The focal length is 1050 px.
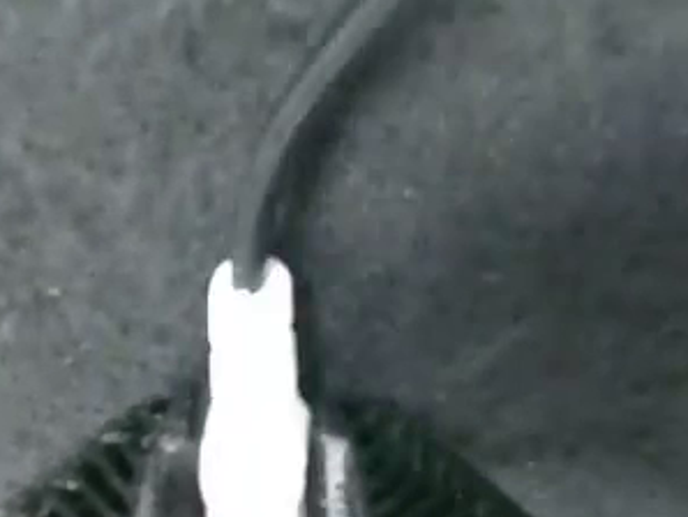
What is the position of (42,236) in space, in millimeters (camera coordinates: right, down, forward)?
(-29, -2, 100)

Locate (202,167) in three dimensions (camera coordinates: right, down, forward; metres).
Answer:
(-0.013, -0.008, 0.094)

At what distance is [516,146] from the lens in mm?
90

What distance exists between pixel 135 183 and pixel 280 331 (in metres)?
0.020

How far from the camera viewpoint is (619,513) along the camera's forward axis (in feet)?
0.379

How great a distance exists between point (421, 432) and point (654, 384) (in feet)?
0.079

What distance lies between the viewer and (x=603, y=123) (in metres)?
0.089

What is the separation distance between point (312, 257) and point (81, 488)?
0.033 meters

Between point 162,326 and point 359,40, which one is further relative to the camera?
point 162,326

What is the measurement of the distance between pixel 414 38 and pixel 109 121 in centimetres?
2.8

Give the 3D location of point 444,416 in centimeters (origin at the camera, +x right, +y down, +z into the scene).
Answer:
(1.0, 1.6, 10.9)

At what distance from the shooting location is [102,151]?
0.094 m

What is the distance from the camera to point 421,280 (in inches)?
3.91

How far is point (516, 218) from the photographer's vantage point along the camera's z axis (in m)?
0.095

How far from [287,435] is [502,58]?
1.68 inches

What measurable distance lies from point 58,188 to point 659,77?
0.053 m

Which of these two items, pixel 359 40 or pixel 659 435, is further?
pixel 659 435

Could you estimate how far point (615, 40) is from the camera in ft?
0.277

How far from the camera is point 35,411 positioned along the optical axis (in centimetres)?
11.3

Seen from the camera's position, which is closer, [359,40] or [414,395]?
[359,40]

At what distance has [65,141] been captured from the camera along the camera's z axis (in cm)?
9.3
